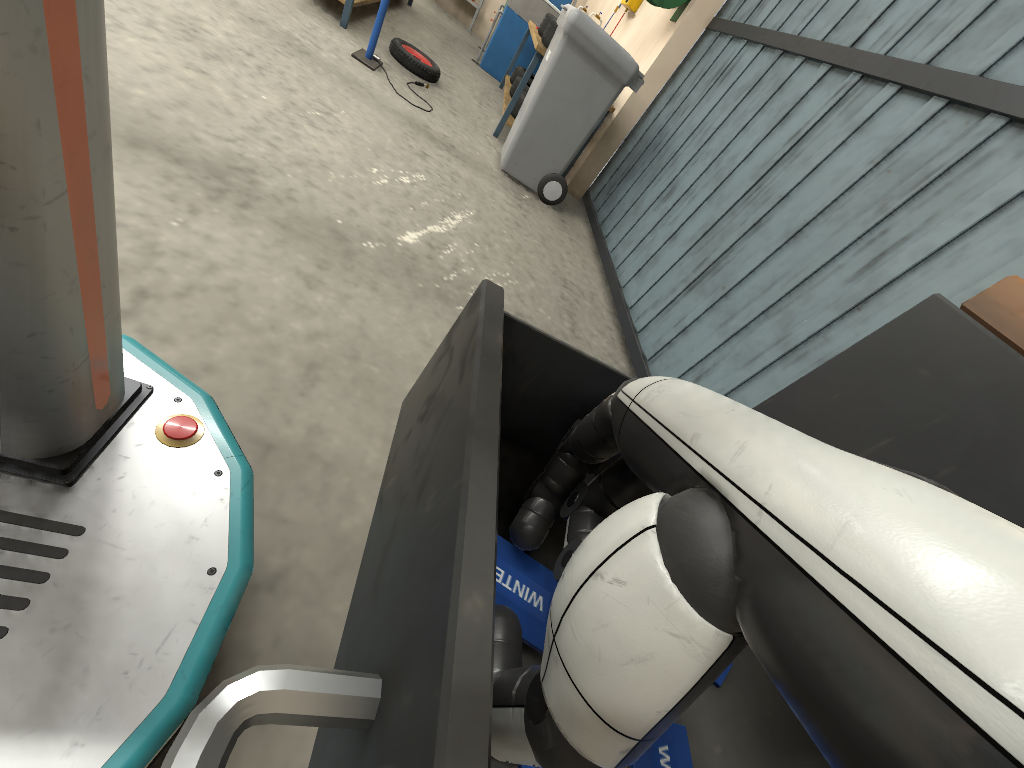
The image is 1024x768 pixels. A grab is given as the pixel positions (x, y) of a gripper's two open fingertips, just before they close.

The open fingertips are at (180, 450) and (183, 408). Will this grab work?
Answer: Yes

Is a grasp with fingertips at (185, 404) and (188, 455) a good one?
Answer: Yes

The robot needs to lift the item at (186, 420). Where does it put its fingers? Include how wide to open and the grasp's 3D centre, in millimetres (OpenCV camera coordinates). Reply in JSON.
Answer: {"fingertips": [[179, 458], [183, 401]], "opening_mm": 82, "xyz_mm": [-406, 56, 504]}

